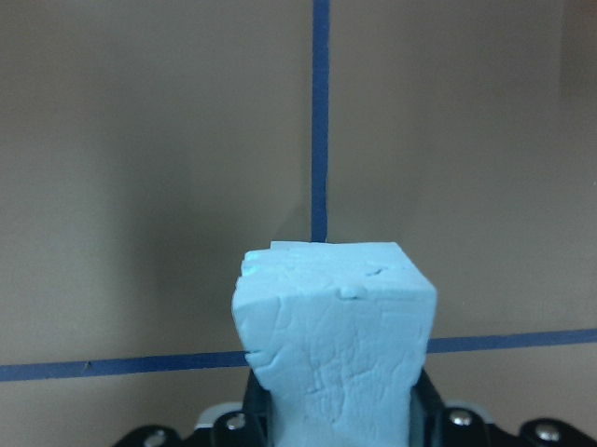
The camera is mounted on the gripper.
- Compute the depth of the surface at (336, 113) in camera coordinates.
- 0.257 metres.
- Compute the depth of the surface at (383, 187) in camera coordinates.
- 0.266 metres.
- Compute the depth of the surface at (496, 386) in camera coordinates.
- 0.292 metres.
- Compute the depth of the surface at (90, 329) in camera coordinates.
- 0.257 metres.
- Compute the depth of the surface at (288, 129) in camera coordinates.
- 0.255 metres.
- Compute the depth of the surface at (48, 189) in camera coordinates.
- 0.245 metres.
